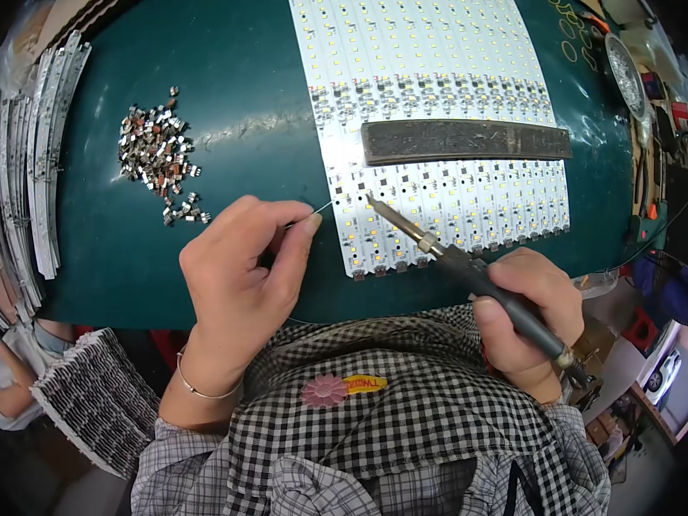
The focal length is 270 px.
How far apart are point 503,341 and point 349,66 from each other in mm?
221

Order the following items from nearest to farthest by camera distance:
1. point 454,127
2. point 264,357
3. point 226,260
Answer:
point 226,260 → point 454,127 → point 264,357

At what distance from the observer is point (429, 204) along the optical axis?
0.20 m

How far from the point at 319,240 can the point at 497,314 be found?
0.14 meters

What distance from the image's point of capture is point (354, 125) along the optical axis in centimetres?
18.3

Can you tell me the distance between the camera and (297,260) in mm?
168

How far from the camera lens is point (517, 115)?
177 mm

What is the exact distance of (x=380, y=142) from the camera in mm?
171

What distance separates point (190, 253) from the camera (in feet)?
0.43

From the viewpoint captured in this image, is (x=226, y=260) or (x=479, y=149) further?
(x=479, y=149)

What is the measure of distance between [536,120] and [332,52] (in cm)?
19.7

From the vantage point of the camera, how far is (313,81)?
171 millimetres

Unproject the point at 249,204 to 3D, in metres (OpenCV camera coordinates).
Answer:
(-0.056, -0.032, 0.148)

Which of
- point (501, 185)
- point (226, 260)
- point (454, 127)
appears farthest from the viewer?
point (501, 185)

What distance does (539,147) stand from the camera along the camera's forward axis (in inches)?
6.71

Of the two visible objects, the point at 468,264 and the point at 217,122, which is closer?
the point at 468,264

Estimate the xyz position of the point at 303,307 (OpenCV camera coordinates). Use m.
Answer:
(-0.037, 0.045, 0.237)

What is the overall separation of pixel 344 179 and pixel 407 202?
0.05m

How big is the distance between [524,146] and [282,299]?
0.23 meters

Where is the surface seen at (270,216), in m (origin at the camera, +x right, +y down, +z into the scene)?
(-0.041, -0.023, 0.143)

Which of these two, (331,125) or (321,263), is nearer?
(331,125)

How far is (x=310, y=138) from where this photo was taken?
187 millimetres

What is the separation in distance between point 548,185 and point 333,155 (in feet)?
0.68
